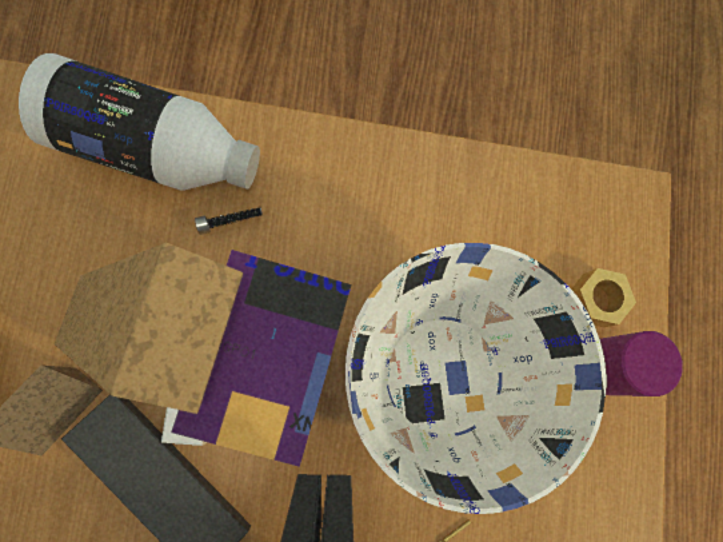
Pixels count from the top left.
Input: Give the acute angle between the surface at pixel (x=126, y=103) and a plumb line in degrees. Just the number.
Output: 85
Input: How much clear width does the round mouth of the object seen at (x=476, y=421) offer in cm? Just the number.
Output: 15
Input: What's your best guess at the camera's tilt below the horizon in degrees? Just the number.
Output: 76
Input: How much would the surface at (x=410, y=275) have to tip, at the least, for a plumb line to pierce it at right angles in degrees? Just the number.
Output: 74
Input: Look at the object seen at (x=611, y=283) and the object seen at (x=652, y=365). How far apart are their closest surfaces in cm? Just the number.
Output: 1
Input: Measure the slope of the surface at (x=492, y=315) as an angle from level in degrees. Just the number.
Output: 60
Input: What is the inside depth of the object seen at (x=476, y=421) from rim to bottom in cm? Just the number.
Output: 8
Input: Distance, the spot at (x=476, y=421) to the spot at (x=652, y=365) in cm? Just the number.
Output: 12
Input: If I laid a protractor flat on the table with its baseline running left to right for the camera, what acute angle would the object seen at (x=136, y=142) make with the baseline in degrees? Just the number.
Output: 17
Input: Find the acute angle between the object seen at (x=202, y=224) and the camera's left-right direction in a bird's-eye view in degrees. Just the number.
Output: 16
